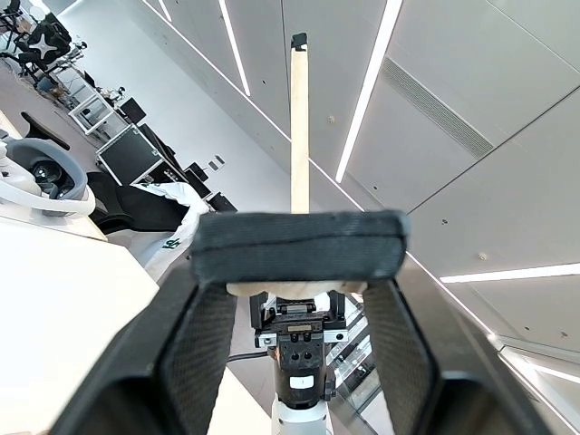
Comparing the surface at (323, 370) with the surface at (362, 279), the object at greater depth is the surface at (323, 370).
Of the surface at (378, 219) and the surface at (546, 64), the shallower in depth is the surface at (378, 219).
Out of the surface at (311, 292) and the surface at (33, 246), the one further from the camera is the surface at (33, 246).
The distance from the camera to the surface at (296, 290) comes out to 2.8 inches.
